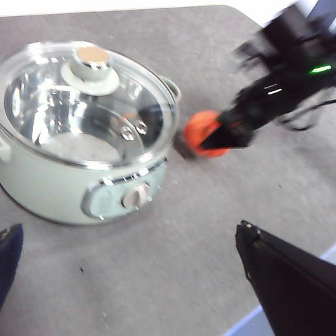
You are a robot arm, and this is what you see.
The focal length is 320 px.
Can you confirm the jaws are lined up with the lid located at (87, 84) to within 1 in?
no
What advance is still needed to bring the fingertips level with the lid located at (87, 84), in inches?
Approx. 10.4 in.
